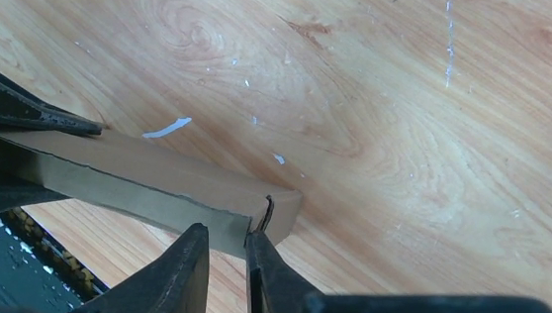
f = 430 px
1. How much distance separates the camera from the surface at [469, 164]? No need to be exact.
22 cm
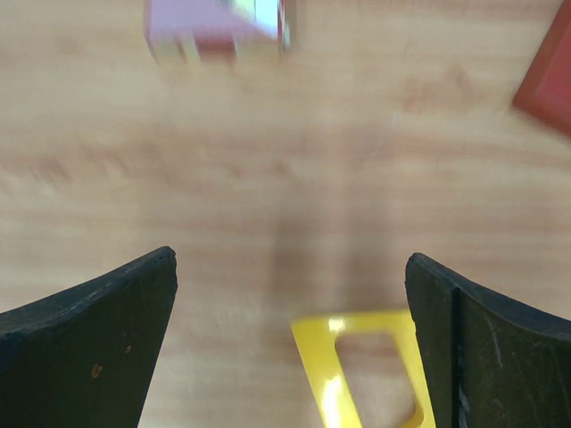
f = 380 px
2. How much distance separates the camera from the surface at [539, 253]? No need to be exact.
24 cm
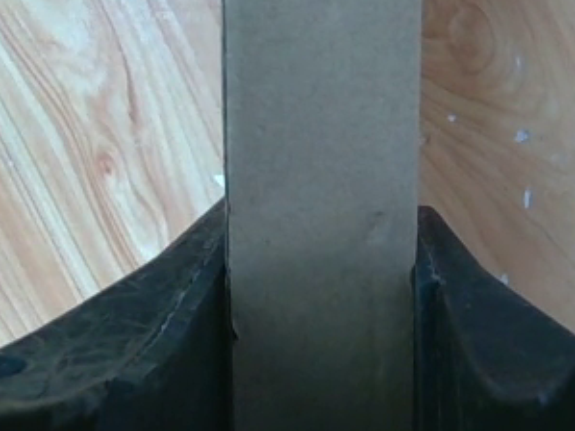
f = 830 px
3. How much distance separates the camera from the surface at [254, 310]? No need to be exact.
11 cm
